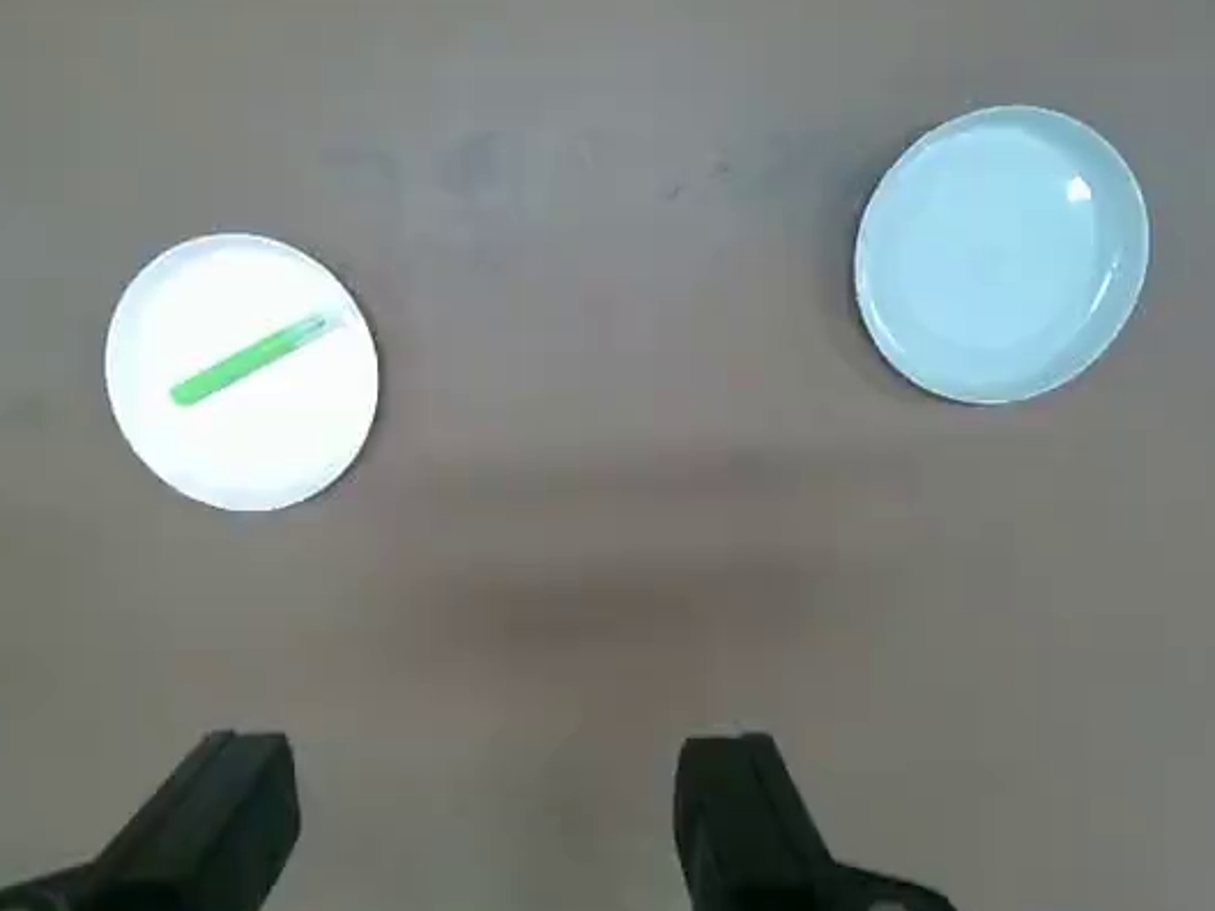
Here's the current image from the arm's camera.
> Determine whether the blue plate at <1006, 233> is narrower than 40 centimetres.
Yep.
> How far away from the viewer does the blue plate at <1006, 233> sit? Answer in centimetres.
57.1 centimetres.
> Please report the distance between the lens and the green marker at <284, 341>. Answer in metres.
0.599 metres.
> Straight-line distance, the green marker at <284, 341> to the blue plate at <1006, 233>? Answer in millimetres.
479 millimetres.
